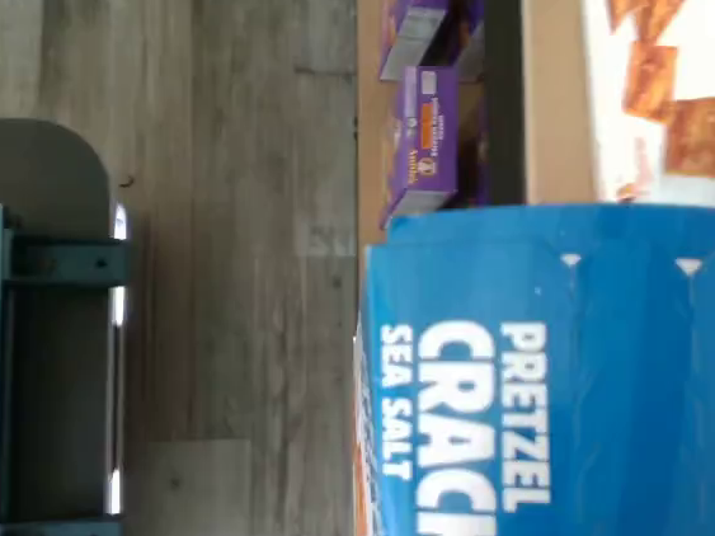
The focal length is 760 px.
Between point (474, 156) and point (559, 121), which is nearer the lens? Answer: Point (559, 121)
Between point (390, 192) and point (112, 155), which is nearer the lens? Answer: Point (390, 192)
How much distance separates the camera from point (238, 76)? Report lengths in centimetres. Answer: Around 109.8 centimeters
What is the depth value of point (286, 441)? Report lengths in centimetres. Answer: Around 101.1 centimeters
Is it more than 200 centimeters from the camera to point (75, 113)? True or false? Answer: False
